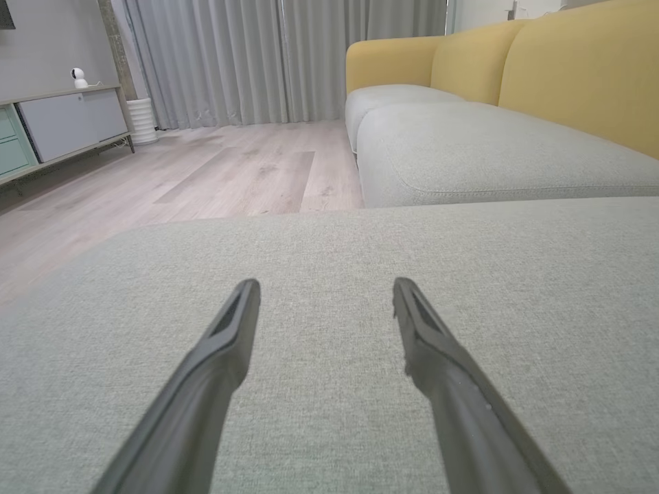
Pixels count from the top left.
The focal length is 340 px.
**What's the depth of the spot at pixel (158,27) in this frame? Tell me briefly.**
Measured from the camera, the spot at pixel (158,27) is 10 ft away.

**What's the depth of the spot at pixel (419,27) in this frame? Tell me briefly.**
Measured from the camera, the spot at pixel (419,27) is 10 ft away.

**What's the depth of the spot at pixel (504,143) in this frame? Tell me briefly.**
Measured from the camera, the spot at pixel (504,143) is 2 ft away.

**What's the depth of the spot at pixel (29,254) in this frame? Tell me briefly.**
Measured from the camera, the spot at pixel (29,254) is 4 ft away.

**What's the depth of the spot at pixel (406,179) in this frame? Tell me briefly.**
Measured from the camera, the spot at pixel (406,179) is 2 ft away.

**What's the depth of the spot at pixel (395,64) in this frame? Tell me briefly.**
Measured from the camera, the spot at pixel (395,64) is 8 ft away.

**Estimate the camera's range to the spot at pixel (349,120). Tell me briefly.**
The z-distance from the camera to the spot at pixel (349,120) is 7 ft.

